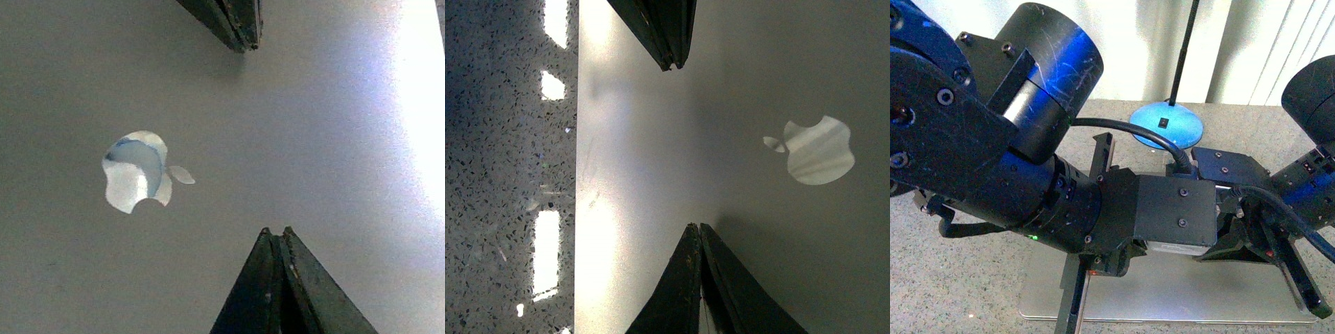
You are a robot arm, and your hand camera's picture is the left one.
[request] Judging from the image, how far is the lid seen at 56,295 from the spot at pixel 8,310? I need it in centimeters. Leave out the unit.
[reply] 3.3
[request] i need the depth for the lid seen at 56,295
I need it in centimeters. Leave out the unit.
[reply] 17.9
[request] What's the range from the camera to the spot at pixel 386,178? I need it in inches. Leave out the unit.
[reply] 4.7
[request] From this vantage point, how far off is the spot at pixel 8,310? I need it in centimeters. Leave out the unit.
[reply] 19.3
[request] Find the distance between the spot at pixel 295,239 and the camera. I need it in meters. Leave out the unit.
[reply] 0.092
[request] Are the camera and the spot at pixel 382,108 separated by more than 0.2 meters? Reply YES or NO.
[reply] NO
